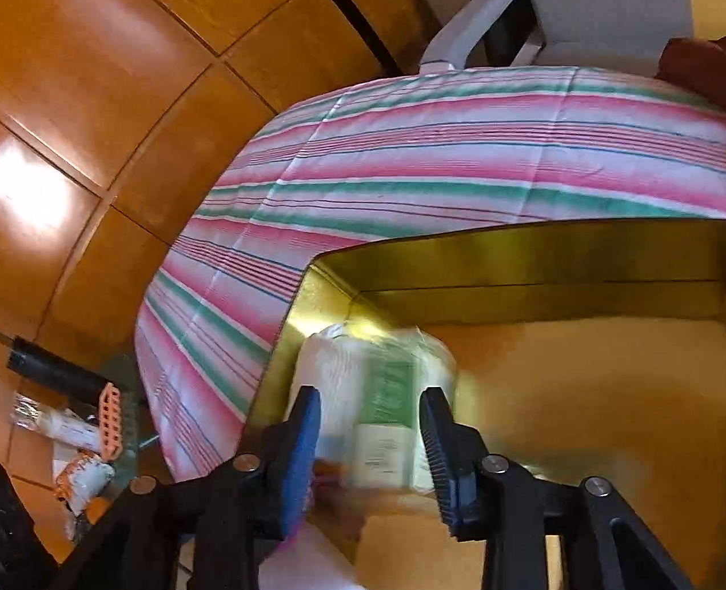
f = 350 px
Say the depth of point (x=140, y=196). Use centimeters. About 60.1 cm.
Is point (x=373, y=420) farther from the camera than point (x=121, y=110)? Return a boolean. False
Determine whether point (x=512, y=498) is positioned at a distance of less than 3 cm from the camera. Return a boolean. False
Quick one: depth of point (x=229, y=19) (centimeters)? About 57.6 cm.
